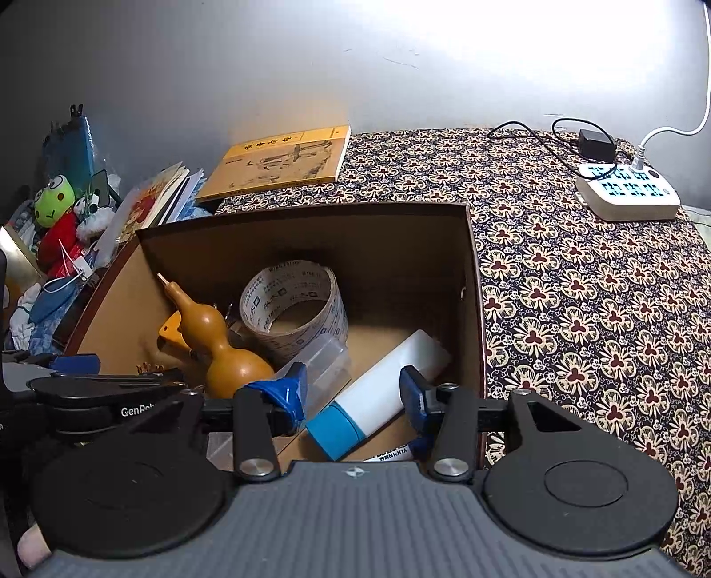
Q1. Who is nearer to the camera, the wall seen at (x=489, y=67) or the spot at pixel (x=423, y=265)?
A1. The nearer one is the spot at pixel (x=423, y=265).

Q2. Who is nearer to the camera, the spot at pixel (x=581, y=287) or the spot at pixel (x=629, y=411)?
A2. The nearer one is the spot at pixel (x=629, y=411).

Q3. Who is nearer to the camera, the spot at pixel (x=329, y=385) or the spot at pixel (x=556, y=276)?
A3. The nearer one is the spot at pixel (x=329, y=385).

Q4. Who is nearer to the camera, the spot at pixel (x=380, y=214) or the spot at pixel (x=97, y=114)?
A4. The nearer one is the spot at pixel (x=380, y=214).

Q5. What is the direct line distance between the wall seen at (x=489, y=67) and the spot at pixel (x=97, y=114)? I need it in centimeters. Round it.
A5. ~83cm

